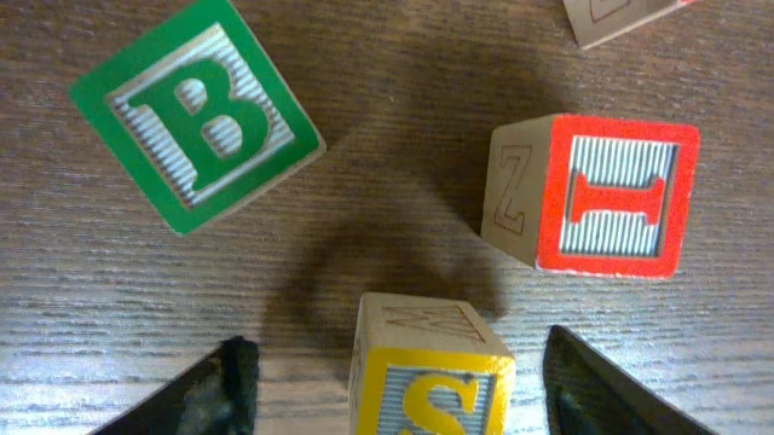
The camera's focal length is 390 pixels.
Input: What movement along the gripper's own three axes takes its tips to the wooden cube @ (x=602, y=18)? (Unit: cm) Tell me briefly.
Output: 5.0 cm to the right, 7.4 cm up and 2.9 cm forward to reach the wooden cube @ (x=602, y=18).
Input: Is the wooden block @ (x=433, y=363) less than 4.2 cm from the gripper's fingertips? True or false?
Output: True
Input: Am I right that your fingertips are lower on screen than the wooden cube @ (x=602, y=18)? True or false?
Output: True.
